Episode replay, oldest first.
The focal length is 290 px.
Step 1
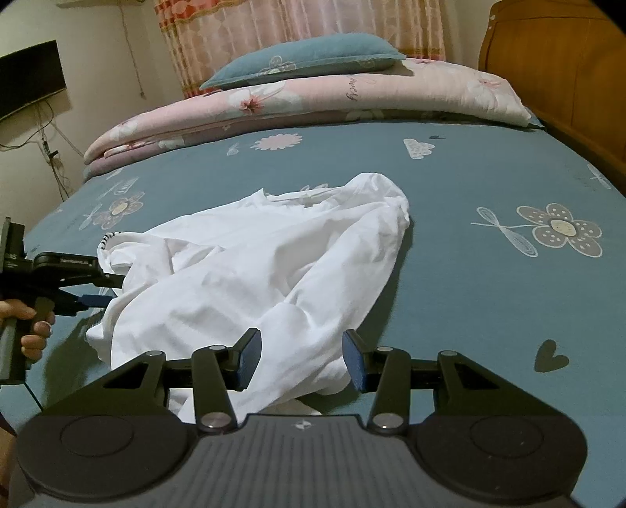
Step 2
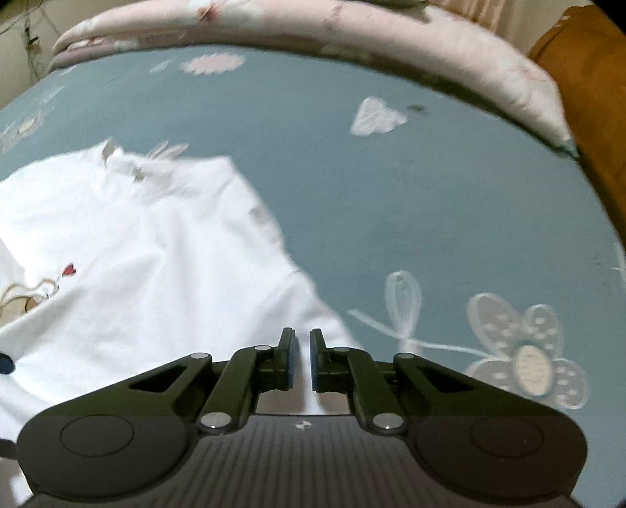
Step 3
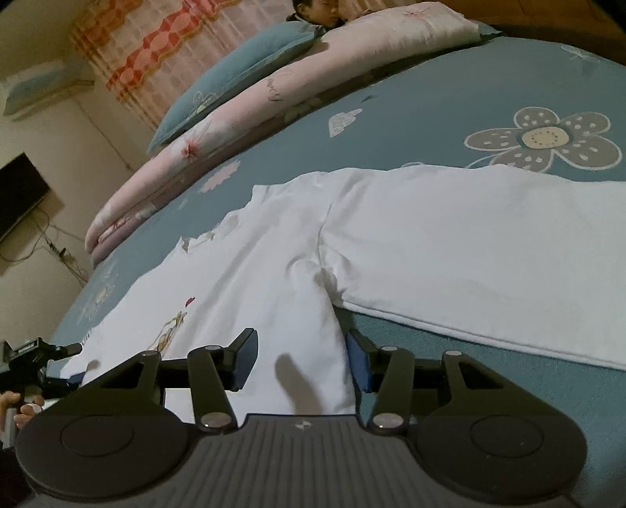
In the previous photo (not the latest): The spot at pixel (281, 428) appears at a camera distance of 2.0 inches.
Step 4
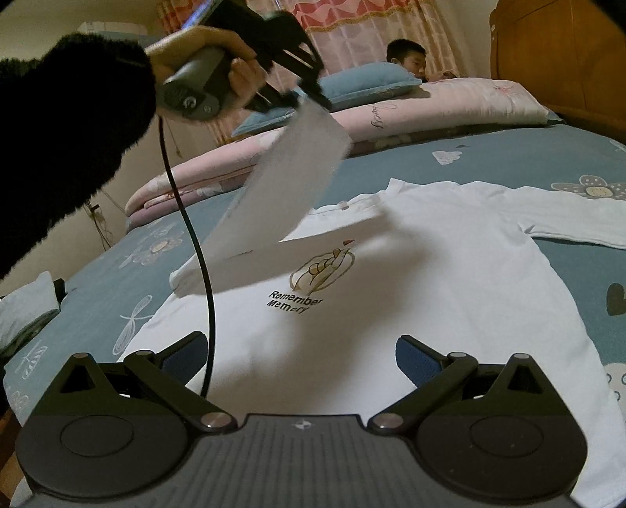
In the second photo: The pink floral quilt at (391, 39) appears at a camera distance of 17.1 inches.
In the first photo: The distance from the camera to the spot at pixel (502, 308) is 9.7 inches.
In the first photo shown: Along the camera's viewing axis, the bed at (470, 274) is 11.4 inches out.
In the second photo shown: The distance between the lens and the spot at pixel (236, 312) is 5.9 inches.
